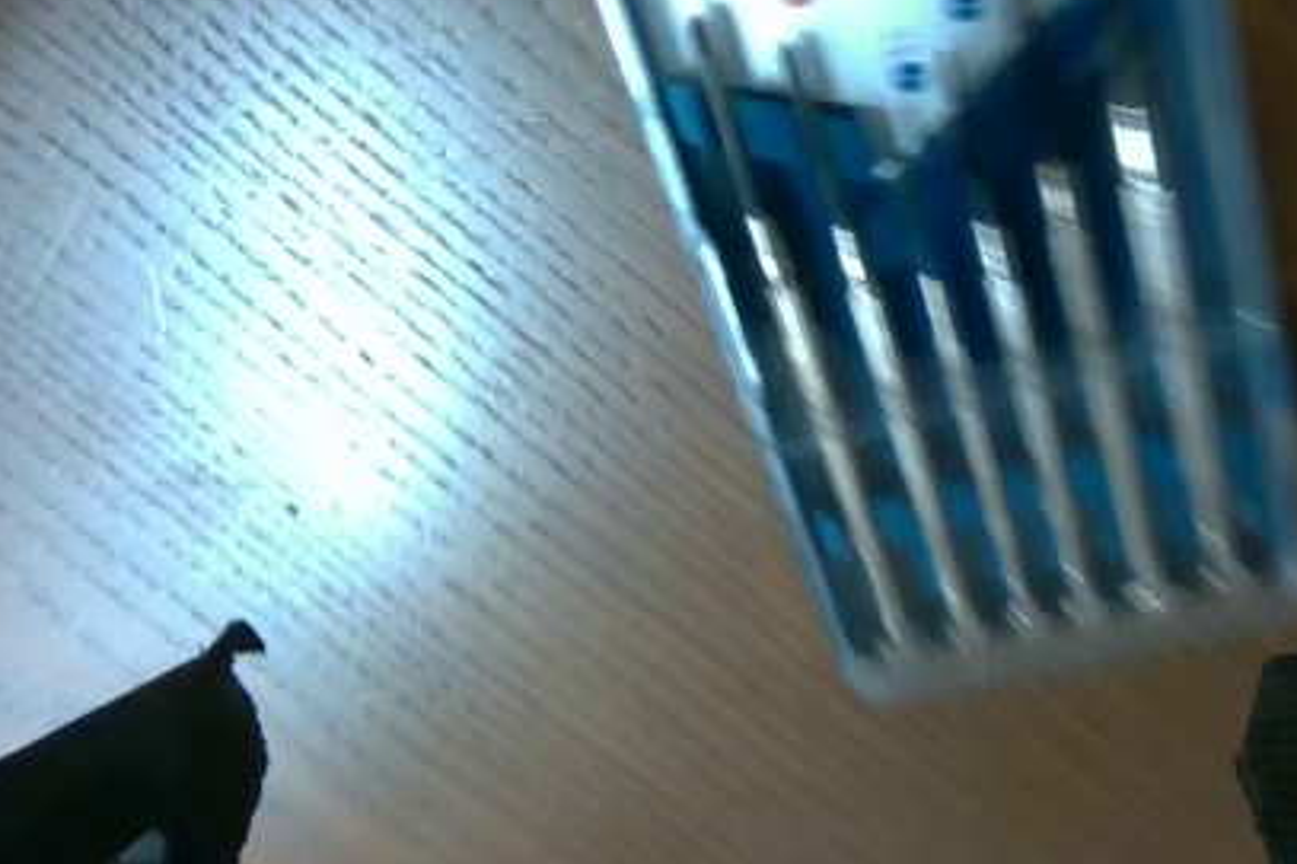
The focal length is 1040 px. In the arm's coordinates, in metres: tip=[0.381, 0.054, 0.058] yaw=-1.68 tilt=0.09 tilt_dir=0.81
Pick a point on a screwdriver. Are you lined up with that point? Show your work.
Screwdriver: at (775, 272)
Going straight down, the gripper lands at: (777, 420)
Gap right in the image ≈ -0.001 m
Gap up in the image ≈ 0.024 m
Image right, in the arm's axes = (cos(yaw), sin(yaw)) = (cos(-1.68), sin(-1.68)) = (-0.109, -0.994)
Image up, in the arm's axes = (-sin(yaw), cos(yaw)) = (0.994, -0.109)
Move = gap right × image right + gap up × image up = -0.001 × (-0.109, -0.994) + 0.024 × (0.994, -0.109) = (0.024, -0.002) m
New position = tip + move = (0.381, 0.054) + (0.024, -0.002) = (0.405, 0.052) m
Length of the move = √(0.024² + (-0.002)²) = 0.024 m
Lined up (within 0.02 m)? 0.024 ≥ 0.02, so no
